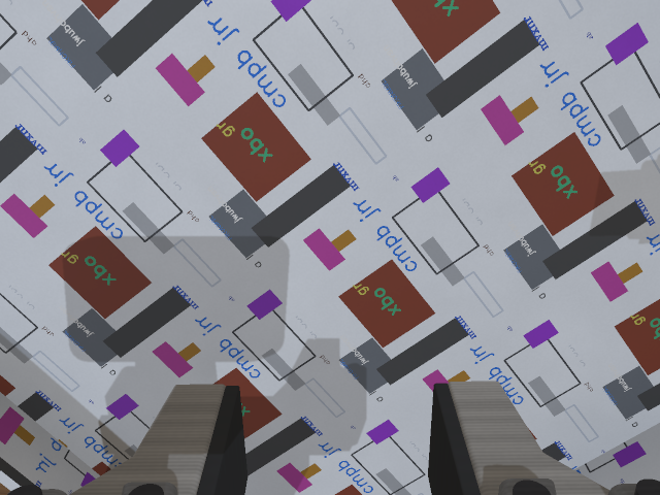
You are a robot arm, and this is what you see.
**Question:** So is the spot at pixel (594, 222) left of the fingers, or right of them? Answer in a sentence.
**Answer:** The spot at pixel (594, 222) is positioned to the gripper's right.

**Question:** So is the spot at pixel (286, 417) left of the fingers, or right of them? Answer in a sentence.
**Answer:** The spot at pixel (286, 417) is positioned to the gripper's left.

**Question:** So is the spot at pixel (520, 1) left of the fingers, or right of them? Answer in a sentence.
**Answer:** The spot at pixel (520, 1) is positioned to the gripper's right.

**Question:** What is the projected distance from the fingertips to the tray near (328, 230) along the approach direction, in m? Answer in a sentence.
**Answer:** The fingertips would draw level with the tray near (328, 230) after a forward move of 0.102 m.

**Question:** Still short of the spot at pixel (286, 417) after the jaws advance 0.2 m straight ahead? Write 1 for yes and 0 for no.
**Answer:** 0

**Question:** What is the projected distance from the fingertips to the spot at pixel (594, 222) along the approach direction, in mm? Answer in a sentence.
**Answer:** In the pointing direction, the distance still to close between the jaws and the spot at pixel (594, 222) is 103 mm.

